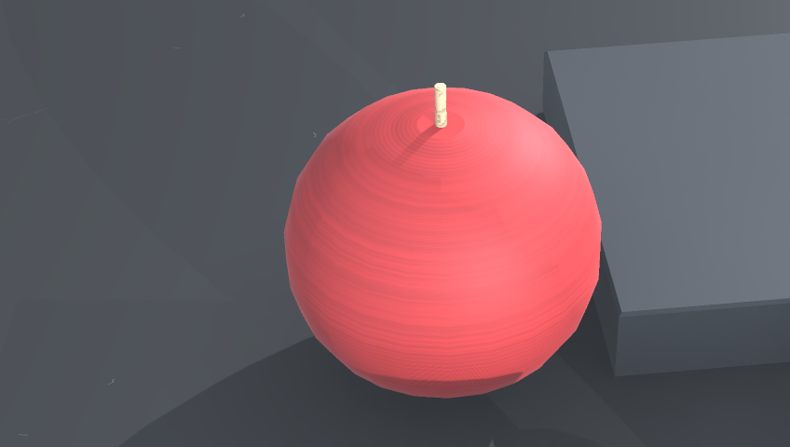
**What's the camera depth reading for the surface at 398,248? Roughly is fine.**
About 378 mm.

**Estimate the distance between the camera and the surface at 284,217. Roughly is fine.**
About 475 mm.

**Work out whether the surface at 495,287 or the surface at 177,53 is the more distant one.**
The surface at 177,53.

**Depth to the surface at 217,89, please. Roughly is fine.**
About 523 mm.

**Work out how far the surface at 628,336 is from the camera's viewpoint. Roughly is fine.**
About 416 mm.

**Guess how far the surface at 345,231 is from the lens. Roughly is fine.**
About 383 mm.

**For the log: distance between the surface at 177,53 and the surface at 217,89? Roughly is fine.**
About 24 mm.

